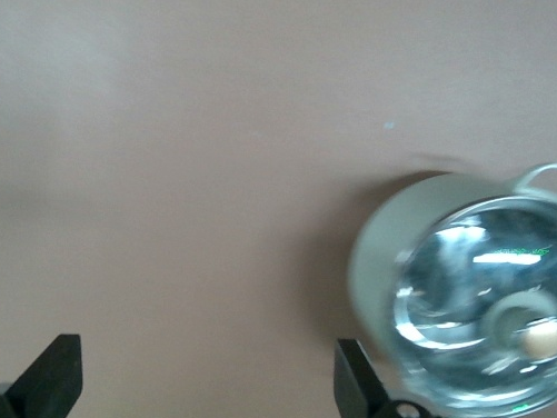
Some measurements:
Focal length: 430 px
<question>how far to the lid from the fingertips
(Unit: m) Tell me briefly.</question>
<answer>0.417 m.</answer>
